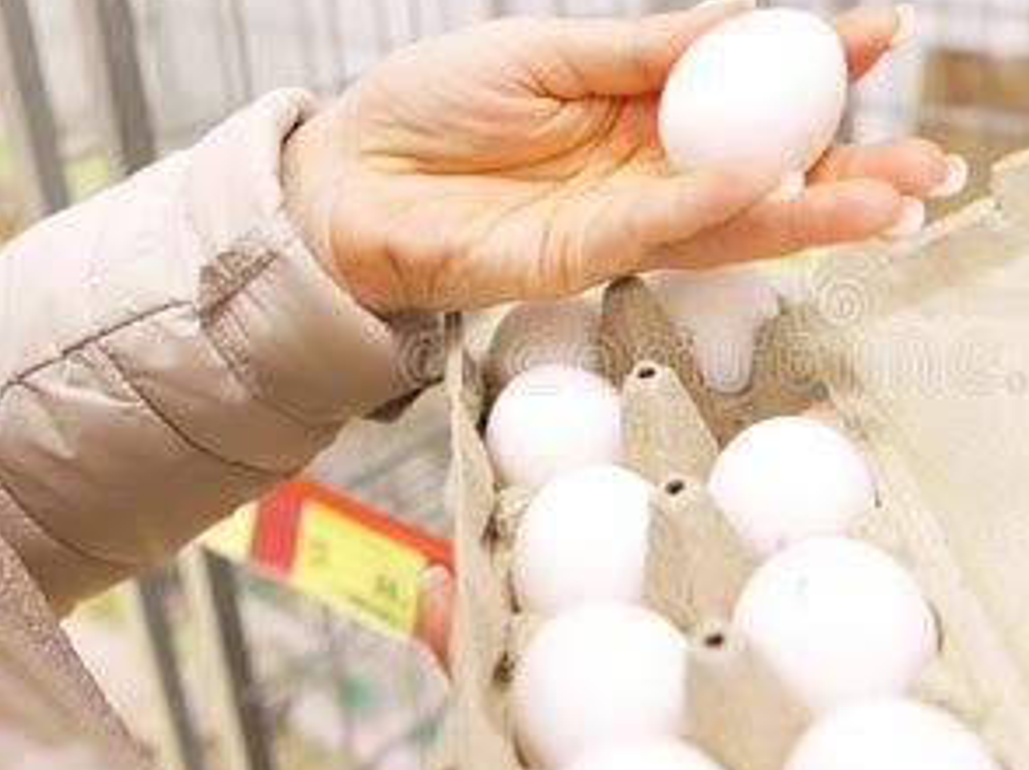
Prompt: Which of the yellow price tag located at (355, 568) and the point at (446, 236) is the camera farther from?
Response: the yellow price tag located at (355, 568)

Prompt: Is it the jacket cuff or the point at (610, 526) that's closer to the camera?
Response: the point at (610, 526)

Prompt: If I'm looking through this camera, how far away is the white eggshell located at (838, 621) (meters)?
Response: approximately 0.454 m

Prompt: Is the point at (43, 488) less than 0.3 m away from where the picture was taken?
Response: no

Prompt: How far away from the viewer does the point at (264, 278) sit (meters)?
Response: approximately 0.608 m

